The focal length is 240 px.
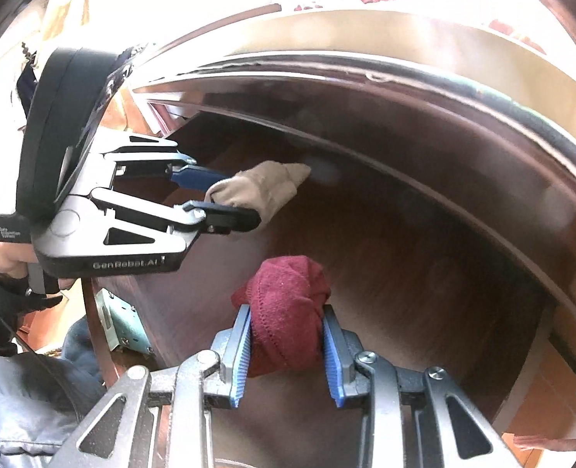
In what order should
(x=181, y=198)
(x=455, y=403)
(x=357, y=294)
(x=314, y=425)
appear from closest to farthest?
(x=455, y=403)
(x=314, y=425)
(x=357, y=294)
(x=181, y=198)

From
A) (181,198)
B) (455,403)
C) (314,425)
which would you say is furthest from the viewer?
(181,198)

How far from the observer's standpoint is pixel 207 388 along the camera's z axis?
6.7 cm

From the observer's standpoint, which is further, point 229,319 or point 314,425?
point 229,319

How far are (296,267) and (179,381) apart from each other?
0.082m

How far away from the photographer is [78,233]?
89 millimetres

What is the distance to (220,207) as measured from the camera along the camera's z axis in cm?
13.7

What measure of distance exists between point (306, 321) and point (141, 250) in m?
0.090

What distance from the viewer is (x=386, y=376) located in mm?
70

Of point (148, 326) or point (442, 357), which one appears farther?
point (148, 326)

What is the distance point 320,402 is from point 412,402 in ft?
0.205

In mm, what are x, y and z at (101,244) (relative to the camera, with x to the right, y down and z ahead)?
(-95, 3, 94)

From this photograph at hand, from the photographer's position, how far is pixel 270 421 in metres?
0.110

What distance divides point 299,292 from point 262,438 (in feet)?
0.315

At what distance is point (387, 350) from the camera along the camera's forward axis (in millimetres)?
116

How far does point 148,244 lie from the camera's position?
4.28 inches

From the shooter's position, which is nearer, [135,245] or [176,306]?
[135,245]

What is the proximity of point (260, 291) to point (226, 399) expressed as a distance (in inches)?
2.42

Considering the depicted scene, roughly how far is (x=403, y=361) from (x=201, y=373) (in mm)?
107

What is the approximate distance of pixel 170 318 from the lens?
0.552 ft

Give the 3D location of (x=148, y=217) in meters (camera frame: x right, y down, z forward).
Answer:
(-0.078, -0.010, 0.117)

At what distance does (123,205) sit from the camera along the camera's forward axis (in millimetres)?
110

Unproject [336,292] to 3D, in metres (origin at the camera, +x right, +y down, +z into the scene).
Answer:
(0.031, 0.037, 0.146)
